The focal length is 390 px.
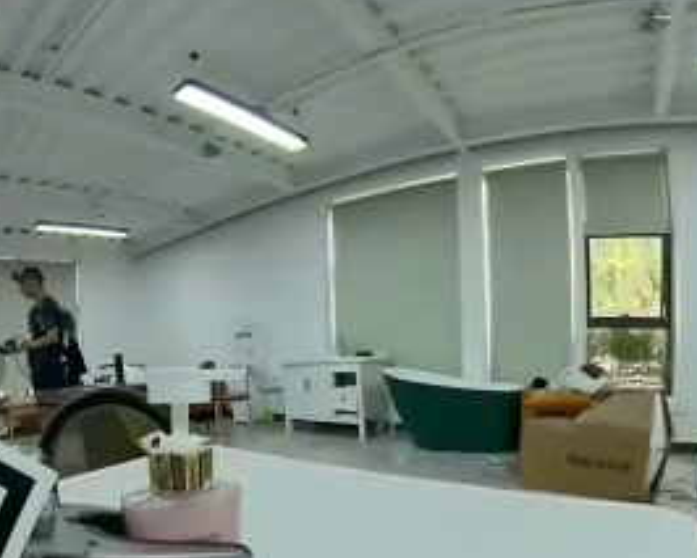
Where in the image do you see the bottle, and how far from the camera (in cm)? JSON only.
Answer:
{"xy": [182, 501], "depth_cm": 17.0}

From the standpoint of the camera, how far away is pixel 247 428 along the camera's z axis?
4.241 m

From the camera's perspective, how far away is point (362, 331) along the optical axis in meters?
4.139

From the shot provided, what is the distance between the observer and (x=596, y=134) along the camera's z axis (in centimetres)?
311.4

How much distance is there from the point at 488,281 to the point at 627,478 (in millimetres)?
2161

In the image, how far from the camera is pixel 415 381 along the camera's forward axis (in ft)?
9.751

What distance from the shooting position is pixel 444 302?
3693 millimetres

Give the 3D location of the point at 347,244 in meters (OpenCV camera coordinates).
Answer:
(-0.016, -0.366, 4.397)

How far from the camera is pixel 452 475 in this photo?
2.312 meters

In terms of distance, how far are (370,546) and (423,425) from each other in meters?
2.588

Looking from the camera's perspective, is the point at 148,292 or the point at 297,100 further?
the point at 148,292

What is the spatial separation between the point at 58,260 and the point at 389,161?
14.872 ft

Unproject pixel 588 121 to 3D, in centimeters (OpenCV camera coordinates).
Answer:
(182.3, -136.4, 291.9)

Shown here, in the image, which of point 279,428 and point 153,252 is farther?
point 153,252

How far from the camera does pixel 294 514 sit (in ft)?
2.252

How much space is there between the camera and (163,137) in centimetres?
326.2

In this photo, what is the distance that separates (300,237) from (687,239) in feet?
12.304

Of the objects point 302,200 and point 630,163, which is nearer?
point 630,163
